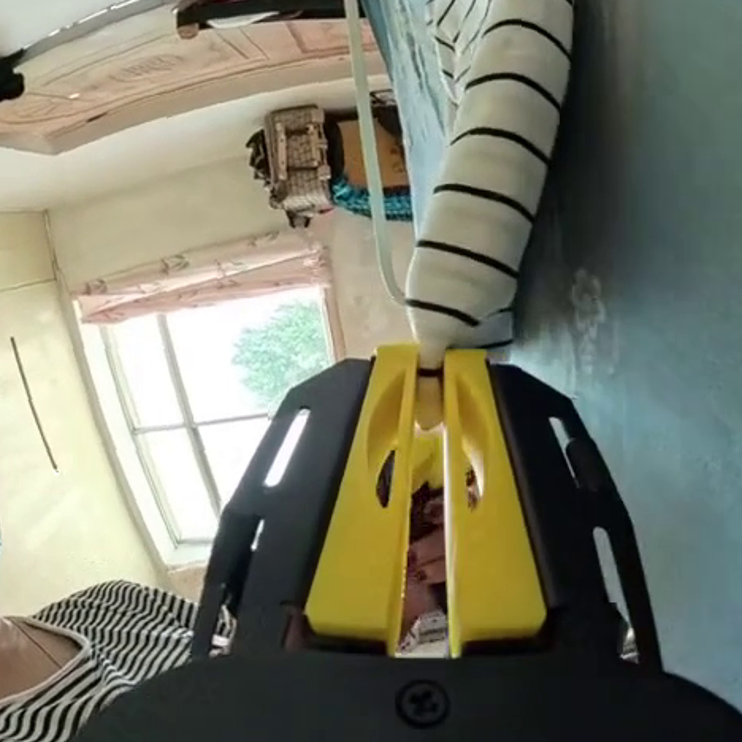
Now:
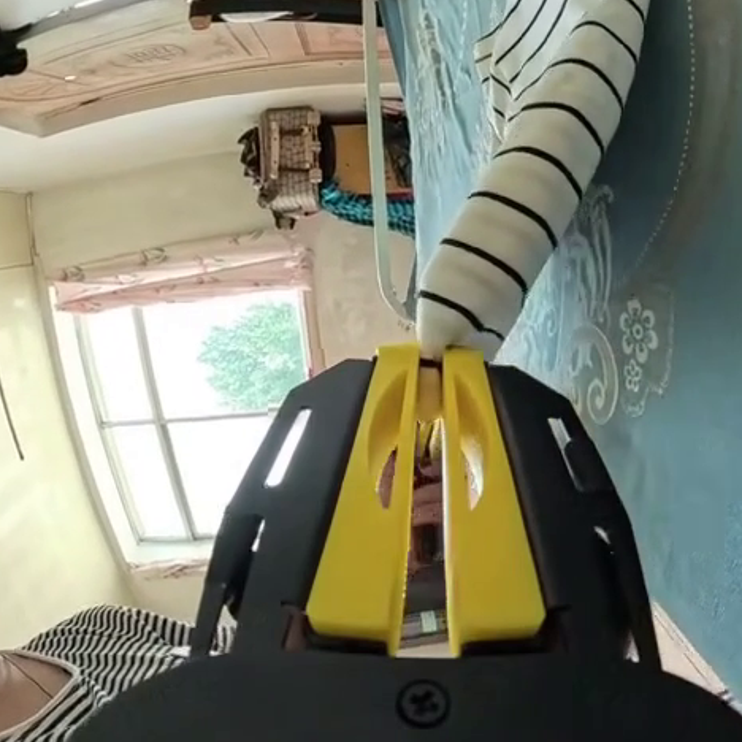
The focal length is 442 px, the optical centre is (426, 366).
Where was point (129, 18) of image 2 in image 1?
[120, 33]
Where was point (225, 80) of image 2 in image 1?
[227, 85]
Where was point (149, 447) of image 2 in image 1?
[182, 451]
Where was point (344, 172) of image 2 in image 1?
[353, 166]
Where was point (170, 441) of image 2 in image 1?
[202, 444]
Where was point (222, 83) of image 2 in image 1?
[224, 88]
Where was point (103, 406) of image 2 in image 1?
[134, 413]
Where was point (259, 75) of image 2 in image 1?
[259, 77]
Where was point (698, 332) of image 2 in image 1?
[637, 298]
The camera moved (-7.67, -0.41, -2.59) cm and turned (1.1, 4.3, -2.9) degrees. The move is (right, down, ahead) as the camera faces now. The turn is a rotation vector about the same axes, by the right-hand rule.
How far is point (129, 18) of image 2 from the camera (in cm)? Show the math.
In image 1: (120, 33)
Lens distortion: too large to triangulate
Depth: about 109.3 cm
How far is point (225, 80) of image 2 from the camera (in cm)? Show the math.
In image 1: (227, 85)
Lens distortion: too large to triangulate
Depth: about 212.2 cm
